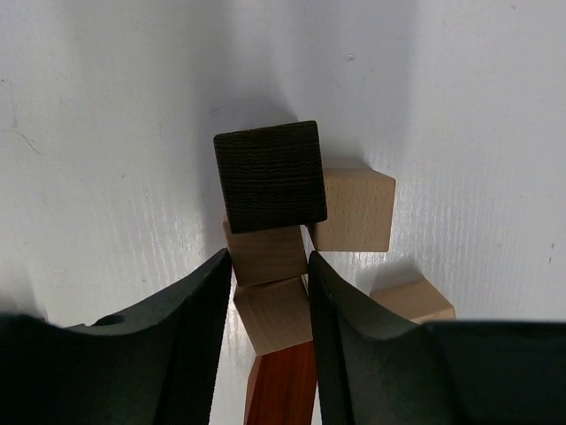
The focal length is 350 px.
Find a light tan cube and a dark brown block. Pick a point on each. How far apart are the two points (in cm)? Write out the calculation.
Light tan cube: at (266, 256), depth: about 13.7 cm
Dark brown block: at (270, 166), depth: about 9.9 cm
Gap across the image: about 3.0 cm
Depth gap = 13.7 - 9.9 = 3.8 cm
Distance = sqrt(gap across the image^2 + depth gap^2) = sqrt(3.0^2 + 3.8^2) = 4.8 cm
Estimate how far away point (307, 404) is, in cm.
16.3
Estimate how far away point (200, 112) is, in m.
0.15
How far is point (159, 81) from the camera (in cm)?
14.6
